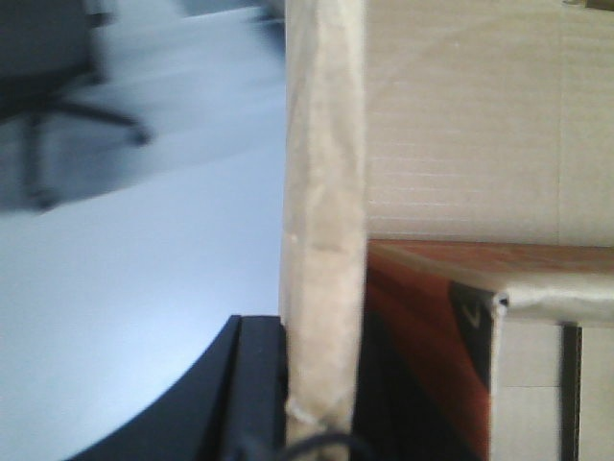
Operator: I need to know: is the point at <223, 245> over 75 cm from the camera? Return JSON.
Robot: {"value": true}
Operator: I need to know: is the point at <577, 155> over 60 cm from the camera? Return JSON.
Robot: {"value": false}
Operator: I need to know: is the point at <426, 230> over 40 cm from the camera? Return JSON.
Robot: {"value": false}
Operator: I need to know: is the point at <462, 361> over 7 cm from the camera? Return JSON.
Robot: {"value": true}
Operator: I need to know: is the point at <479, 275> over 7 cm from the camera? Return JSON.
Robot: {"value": true}
